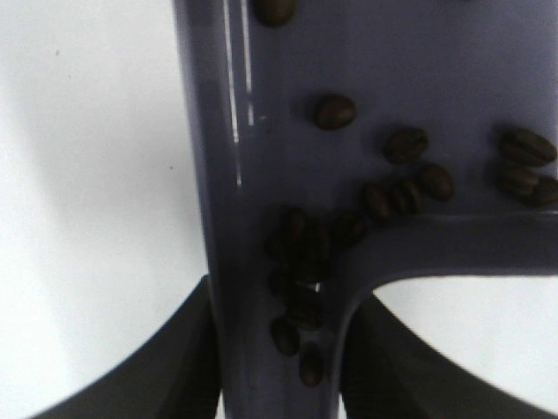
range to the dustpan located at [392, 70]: 11.1 centimetres
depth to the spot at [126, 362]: 7.8 centimetres
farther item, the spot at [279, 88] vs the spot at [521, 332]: the spot at [521, 332]
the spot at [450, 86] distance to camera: 11.2 centimetres
